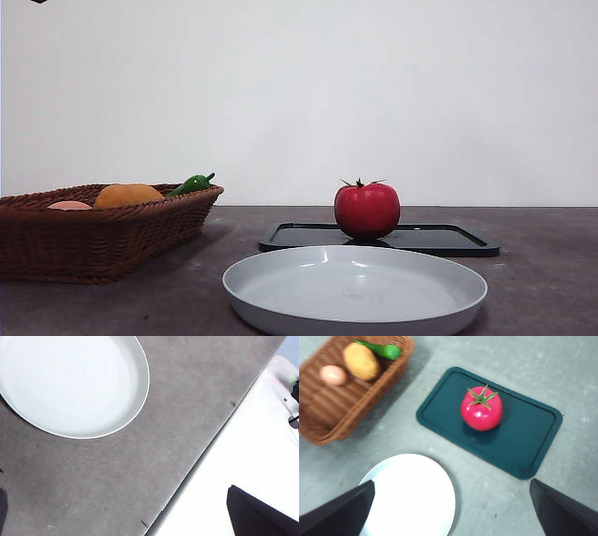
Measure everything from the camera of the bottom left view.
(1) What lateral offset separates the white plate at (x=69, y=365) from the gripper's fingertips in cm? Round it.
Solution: left 6
